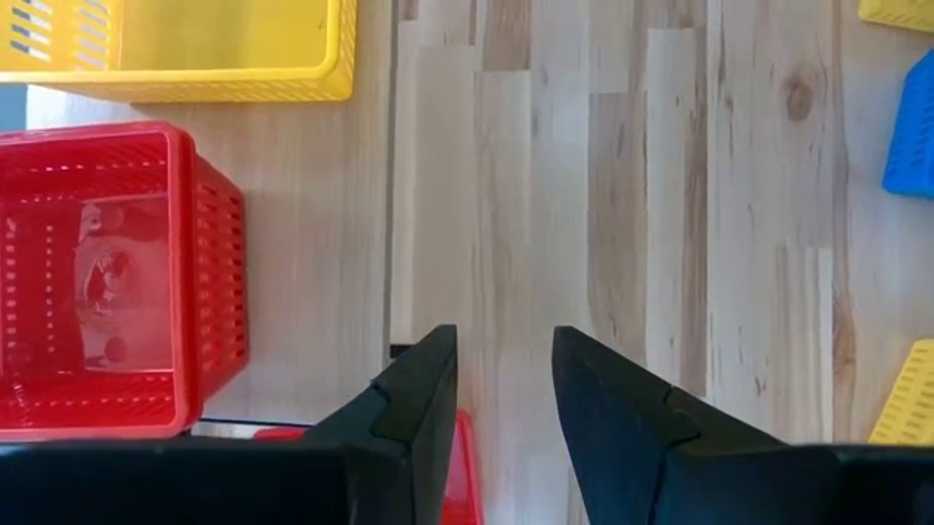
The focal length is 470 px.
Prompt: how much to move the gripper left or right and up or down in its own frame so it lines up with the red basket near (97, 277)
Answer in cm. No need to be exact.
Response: 20 cm left / 3 cm down

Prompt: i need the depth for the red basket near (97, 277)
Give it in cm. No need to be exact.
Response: Roughly 23 cm

